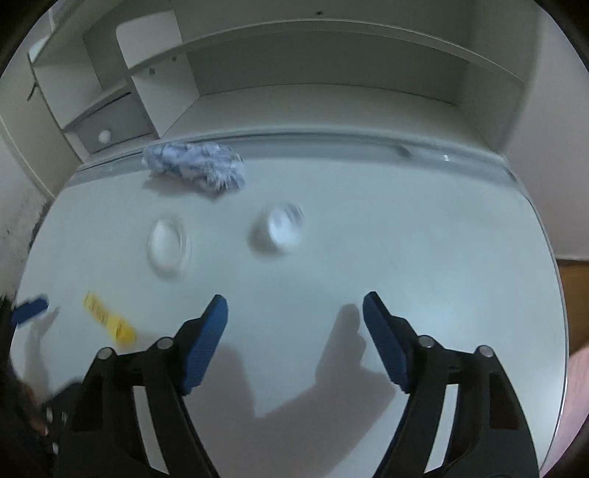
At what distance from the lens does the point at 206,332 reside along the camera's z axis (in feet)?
0.274

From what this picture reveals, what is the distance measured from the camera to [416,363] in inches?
2.55

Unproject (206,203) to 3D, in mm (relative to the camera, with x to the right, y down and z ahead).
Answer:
(-78, -33, 183)

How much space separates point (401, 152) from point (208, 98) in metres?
0.331

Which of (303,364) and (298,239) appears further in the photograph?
(298,239)

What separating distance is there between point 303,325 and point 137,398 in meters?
0.135

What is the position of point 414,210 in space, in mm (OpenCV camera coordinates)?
(94, -25, 162)

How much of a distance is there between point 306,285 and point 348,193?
0.269 feet

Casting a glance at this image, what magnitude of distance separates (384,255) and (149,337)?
0.176 metres

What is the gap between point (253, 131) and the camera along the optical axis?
232 mm

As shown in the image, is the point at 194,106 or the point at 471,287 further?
the point at 194,106

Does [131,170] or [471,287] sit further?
[131,170]

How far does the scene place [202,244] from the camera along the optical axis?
0.531ft

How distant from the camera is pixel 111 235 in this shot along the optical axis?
17.9cm

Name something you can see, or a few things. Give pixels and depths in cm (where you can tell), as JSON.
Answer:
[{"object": "white cup", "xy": [284, 228], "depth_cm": 15.5}, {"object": "pink bedcover", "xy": [578, 405]}, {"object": "lid", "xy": [168, 245], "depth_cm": 16.5}, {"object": "yellow wrapper", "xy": [109, 322], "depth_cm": 11.9}, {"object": "desk", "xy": [405, 239], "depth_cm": 15.0}]

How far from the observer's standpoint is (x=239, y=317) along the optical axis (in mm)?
132

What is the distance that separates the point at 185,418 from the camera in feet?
0.131

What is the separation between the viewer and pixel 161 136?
0.864 ft
